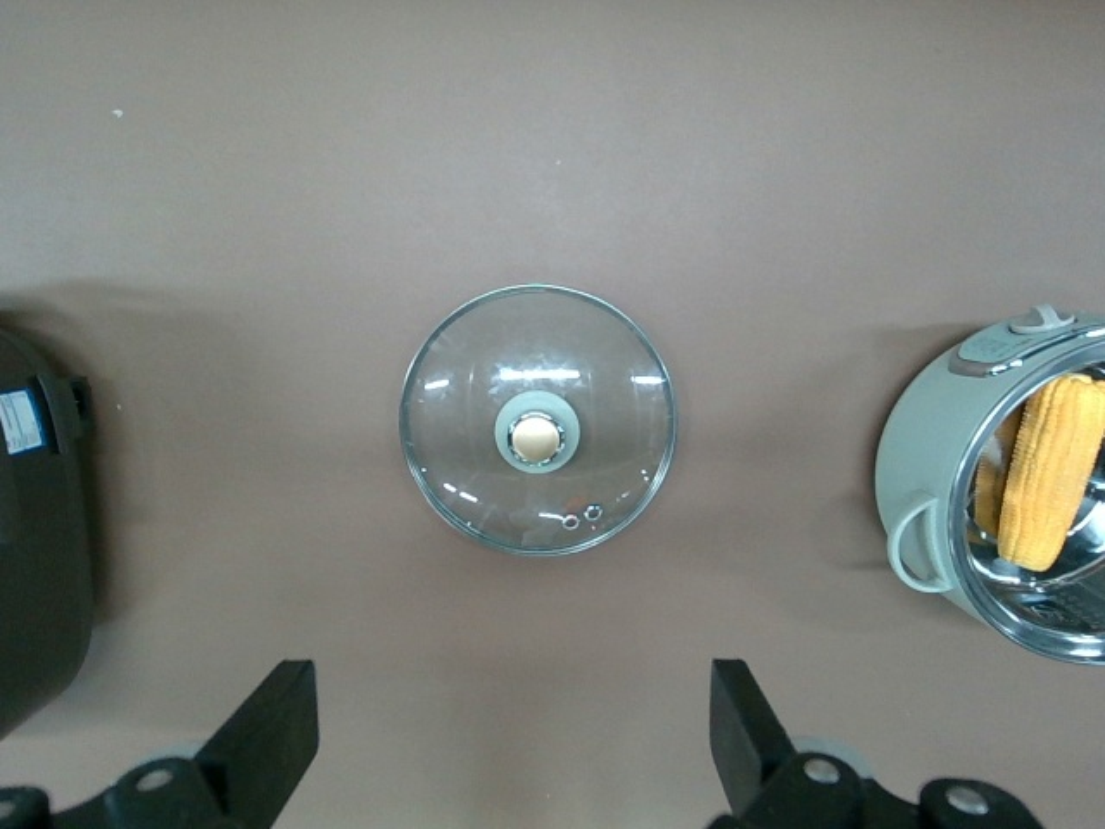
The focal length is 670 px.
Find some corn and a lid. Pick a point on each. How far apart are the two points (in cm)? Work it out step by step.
Corn: at (1050, 472), depth: about 50.0 cm
Lid: at (541, 444), depth: about 53.3 cm
Gap across the image: about 38.5 cm
Depth gap = 53.3 - 50.0 = 3.3 cm
Distance = sqrt(gap across the image^2 + depth gap^2) = sqrt(38.5^2 + 3.3^2) = 38.6 cm
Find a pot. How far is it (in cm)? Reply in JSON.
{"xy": [902, 465], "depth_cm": 52.9}
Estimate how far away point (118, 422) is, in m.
0.586
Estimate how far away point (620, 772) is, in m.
0.641
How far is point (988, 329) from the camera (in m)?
0.518
